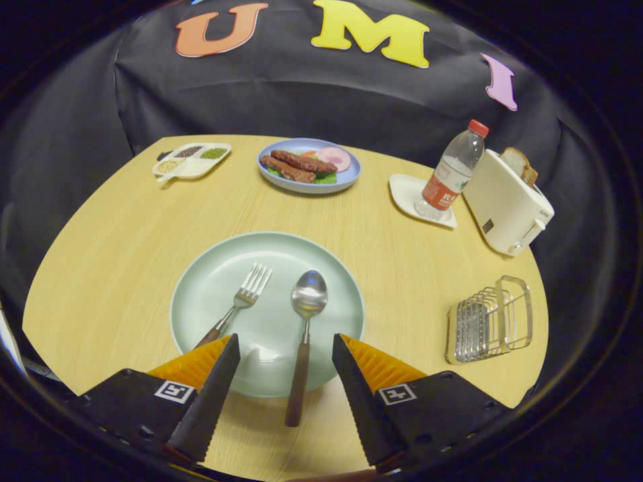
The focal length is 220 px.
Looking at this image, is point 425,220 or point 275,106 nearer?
point 425,220

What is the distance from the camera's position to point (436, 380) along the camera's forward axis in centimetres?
6.7

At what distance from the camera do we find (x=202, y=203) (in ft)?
1.058

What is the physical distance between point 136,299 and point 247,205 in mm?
239

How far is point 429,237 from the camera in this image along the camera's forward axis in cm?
34.4

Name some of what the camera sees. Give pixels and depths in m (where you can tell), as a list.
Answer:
- spoon [304,335]: 0.199 m
- water bottle [452,171]
- green plate [205,300]: 0.207 m
- fork [238,300]: 0.214 m
- white tray [406,191]: 0.418 m
- white toaster [502,201]

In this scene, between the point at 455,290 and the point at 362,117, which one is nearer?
the point at 455,290

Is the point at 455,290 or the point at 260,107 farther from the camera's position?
the point at 260,107

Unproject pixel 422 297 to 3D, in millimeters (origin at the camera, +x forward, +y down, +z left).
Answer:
(261, 85, -140)

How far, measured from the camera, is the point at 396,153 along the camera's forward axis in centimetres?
63.7

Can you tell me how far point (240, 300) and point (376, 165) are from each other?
45.4 centimetres

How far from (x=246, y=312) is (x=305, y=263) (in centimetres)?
9.7

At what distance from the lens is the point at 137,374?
0.162 feet

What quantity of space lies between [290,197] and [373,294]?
22.5 centimetres

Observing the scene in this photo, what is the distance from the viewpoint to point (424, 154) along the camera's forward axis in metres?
0.622

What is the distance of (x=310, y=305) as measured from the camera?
8.56 inches

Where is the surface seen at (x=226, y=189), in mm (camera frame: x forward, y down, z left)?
(355, -109, 170)

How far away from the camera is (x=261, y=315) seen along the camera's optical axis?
0.695ft
